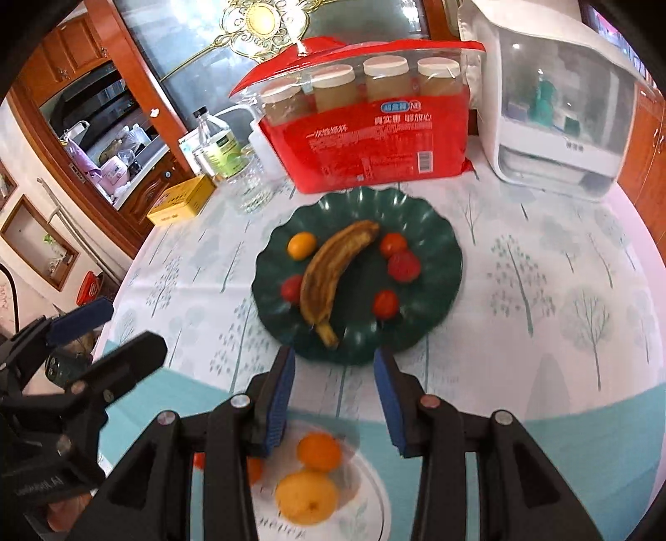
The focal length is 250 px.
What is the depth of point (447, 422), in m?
0.065
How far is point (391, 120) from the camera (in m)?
0.264
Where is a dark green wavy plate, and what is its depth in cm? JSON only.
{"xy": [426, 299], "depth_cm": 23.9}
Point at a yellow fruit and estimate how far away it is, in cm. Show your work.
Pixel: (301, 246)
Edges: (288, 254), (315, 236)
Size in the image = √((315 - 288)² + (254 - 236)²) = 32 px
Real size ≈ 3.9 cm
Distance = focal length · real size / size in the image = 250 · 3.9 / 32 = 30.5 cm
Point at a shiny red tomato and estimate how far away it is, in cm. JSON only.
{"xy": [394, 243], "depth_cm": 27.0}
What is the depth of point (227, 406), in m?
0.073
